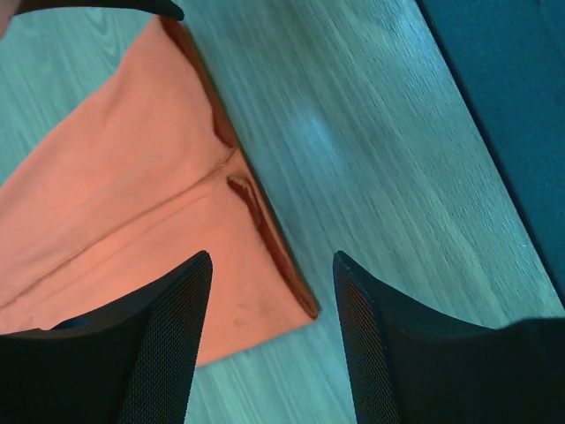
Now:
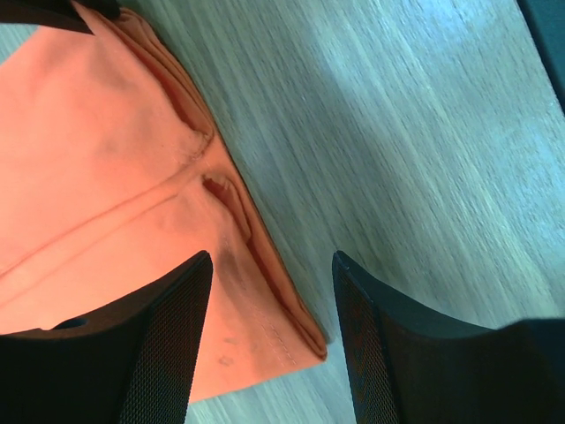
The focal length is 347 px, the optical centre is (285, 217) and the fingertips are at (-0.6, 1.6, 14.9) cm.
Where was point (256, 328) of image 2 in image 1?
[263, 294]
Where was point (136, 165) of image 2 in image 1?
[178, 170]
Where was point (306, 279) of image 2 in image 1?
[303, 258]
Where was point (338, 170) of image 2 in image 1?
[327, 175]
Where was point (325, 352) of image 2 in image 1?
[316, 314]
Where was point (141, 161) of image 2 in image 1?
[182, 167]
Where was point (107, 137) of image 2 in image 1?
[158, 149]
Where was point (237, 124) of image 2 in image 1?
[254, 142]
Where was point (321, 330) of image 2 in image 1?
[314, 299]
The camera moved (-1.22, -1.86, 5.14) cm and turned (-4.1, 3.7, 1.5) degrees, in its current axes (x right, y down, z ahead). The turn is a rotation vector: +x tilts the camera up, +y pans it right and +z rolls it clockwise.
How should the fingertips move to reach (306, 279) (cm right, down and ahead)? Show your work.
In image 1: (303, 258)
Lens distortion: small
With the camera's turn undone = (303, 258) rotated by (4.1, -3.7, -1.5) degrees = (281, 233)
Parallax in y = 233 - 279 = -46 px
Pixels from centre = 233 - 217 = 16 px
Depth = (focal length · move down - pixels from centre · move ahead) / parallax = (347 · (-1.86) - 16 · 5.14) / (-46) = (-645.42 - 82.24) / (-46) = -727.66 / (-46) = 15.8 cm
Right of the camera = (x - centre x) · depth / focal length = (306 - 285) · 15.8 / 347 = 1.0 cm
Down from the camera = (y - centre y) · depth / focal length = (279 - 217) · 15.8 / 347 = 2.8 cm
Offset = (right, down, depth) - fingertips = (1.0, 2.8, 15.8) - (-0.6, 1.6, 14.9) = (1.6, 1.2, 0.9) cm
Would closing now pinch that exact spot? maybe
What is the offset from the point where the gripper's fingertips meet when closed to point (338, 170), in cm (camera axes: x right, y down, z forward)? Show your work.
In image 1: (327, 175)
Lens distortion: small
With the camera's turn undone = (327, 175) rotated by (4.1, -3.7, -1.5) degrees = (303, 149)
Parallax in x = 303 - 338 = -35 px
Pixels from centre = 303 - 285 = 18 px
Depth = (focal length · move right - pixels from centre · move ahead) / parallax = (347 · (-1.22) - 18 · 5.14) / (-35) = (-423.34 - 92.52) / (-35) = -515.86 / (-35) = 14.7 cm
Right of the camera = (x - centre x) · depth / focal length = (338 - 285) · 14.7 / 347 = 2.2 cm
Down from the camera = (y - centre y) · depth / focal length = (170 - 217) · 14.7 / 347 = -2.0 cm
Offset = (right, down, depth) - fingertips = (2.2, -2.0, 14.7) - (-0.6, 1.6, 14.9) = (2.8, -3.6, -0.2) cm
Would closing now pinch that exact spot? no
